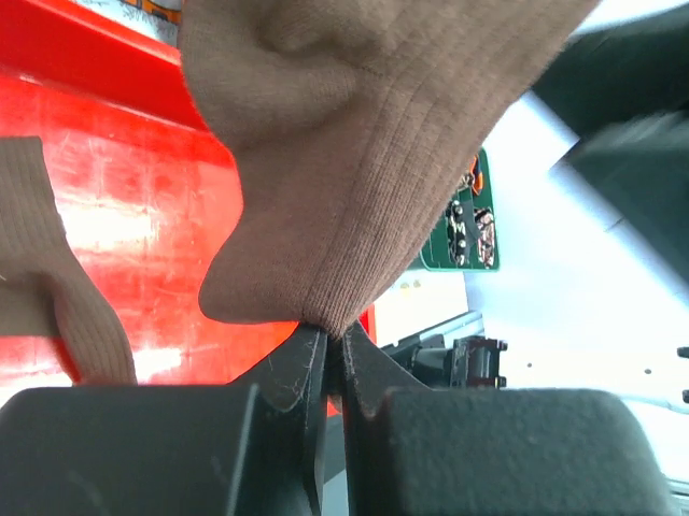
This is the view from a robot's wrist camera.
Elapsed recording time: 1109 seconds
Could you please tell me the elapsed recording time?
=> 1109 seconds
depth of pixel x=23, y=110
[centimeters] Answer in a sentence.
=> Pixel x=23, y=110 is at a depth of 29.0 cm.
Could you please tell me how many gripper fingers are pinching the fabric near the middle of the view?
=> Two gripper fingers are pinching it.
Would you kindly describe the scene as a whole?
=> A dark gripper is holding up a piece of brown ribbed fabric by its edge, with a shiny red surface behind it on the left. More brown fabric lies at the far left, and a green container holding small items sits on a pale surface to the right. Dark, blurry equipment fills the upper right corner.
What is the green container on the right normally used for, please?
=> A container like that is normally used for storing and carrying small items.
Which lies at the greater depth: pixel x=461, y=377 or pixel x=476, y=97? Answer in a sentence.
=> As for pixel x=461, y=377 and pixel x=476, y=97, the farther away is pixel x=461, y=377.
